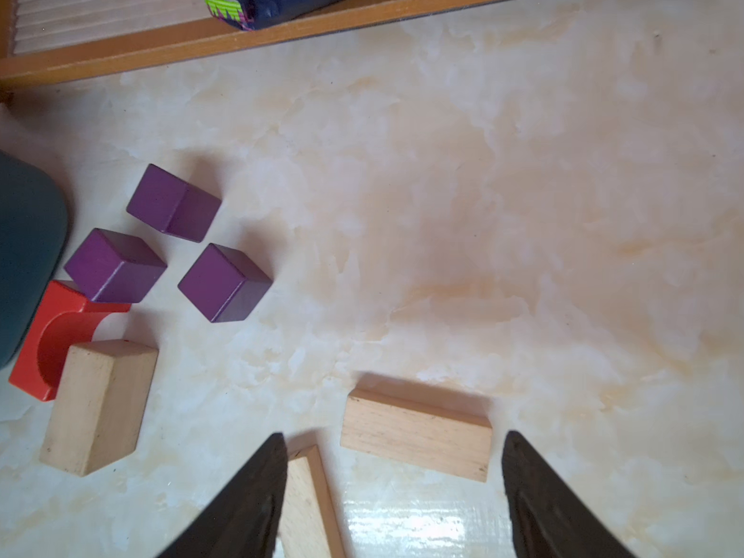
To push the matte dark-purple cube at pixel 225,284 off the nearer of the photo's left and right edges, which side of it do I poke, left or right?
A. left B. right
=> B.
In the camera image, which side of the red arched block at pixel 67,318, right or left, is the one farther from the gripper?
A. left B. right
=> A.
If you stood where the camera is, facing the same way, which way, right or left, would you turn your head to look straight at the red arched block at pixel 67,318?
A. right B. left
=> B.
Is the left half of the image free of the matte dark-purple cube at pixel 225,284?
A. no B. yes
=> A.
